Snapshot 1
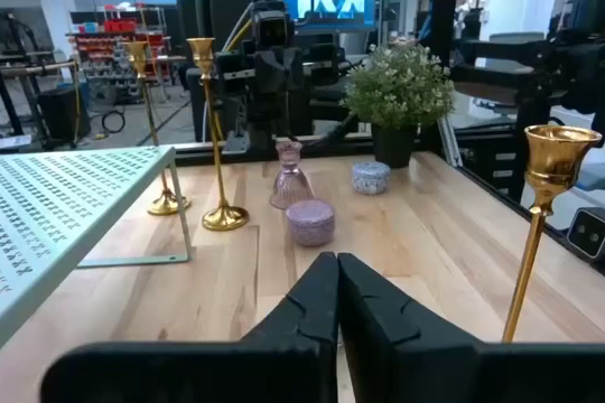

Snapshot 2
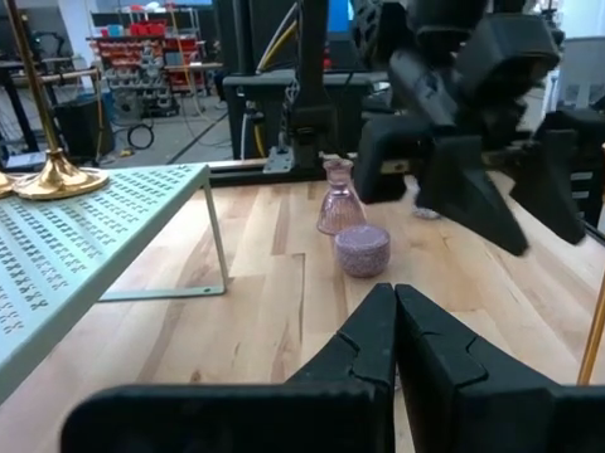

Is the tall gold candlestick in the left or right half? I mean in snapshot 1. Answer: right
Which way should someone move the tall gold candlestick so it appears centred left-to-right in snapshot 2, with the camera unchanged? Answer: right
